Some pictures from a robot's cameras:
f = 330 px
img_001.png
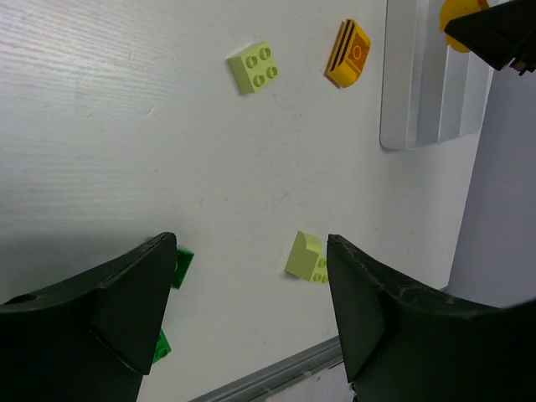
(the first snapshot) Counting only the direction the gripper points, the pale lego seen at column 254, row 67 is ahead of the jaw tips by 17.6 centimeters.
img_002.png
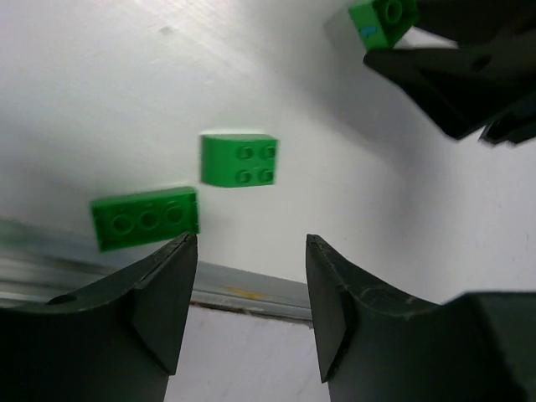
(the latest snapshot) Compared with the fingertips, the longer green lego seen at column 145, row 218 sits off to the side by 6.8 centimeters to the left.
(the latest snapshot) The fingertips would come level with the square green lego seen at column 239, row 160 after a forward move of 7.2 centimeters.
